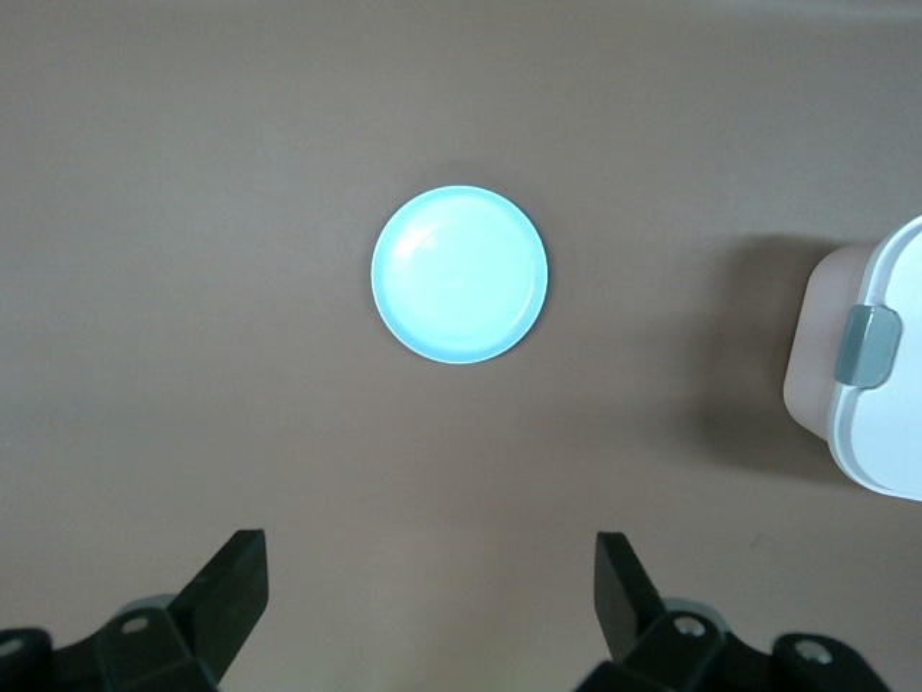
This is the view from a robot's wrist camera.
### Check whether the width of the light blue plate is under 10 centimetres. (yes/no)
No

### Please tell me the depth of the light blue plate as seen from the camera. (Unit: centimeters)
About 59.7 centimetres

